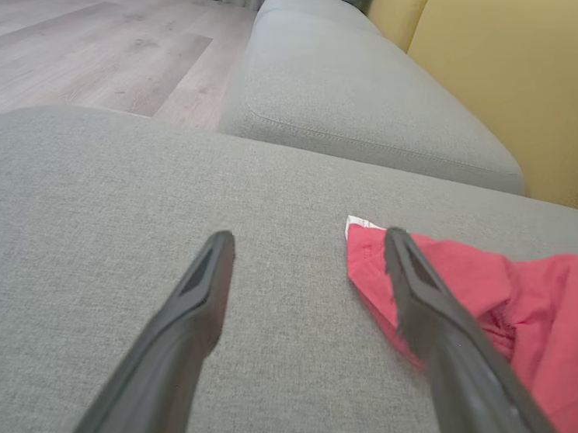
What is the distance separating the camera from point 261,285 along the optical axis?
24.4 centimetres

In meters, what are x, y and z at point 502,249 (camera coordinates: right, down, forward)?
(0.192, 0.030, 0.331)

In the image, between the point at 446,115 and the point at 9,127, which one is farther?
the point at 446,115

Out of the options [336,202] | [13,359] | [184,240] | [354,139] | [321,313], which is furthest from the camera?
[354,139]

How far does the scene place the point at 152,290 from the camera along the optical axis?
226 mm

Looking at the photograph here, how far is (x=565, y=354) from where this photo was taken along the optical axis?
0.619 ft

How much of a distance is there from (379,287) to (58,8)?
2.501 meters

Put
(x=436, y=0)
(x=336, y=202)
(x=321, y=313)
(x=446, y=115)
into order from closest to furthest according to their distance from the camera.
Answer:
(x=321, y=313)
(x=336, y=202)
(x=446, y=115)
(x=436, y=0)

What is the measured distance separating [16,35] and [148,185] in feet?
5.774

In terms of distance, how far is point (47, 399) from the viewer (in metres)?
0.172

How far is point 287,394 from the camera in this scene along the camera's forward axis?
19.3 cm

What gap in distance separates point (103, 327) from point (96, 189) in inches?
5.14

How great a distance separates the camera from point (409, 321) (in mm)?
83

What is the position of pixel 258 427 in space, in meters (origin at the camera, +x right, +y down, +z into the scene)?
(-0.014, 0.099, 0.179)

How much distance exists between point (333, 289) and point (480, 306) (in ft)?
0.295

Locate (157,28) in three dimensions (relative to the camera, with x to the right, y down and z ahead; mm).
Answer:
(-743, -1066, 2137)

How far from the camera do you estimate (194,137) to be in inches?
16.46

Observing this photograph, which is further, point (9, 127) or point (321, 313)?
point (9, 127)

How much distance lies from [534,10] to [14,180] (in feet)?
3.318

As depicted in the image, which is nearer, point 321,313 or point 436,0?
point 321,313

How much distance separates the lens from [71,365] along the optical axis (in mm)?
184

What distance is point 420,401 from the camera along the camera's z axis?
0.666 feet

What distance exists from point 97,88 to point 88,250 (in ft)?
4.215
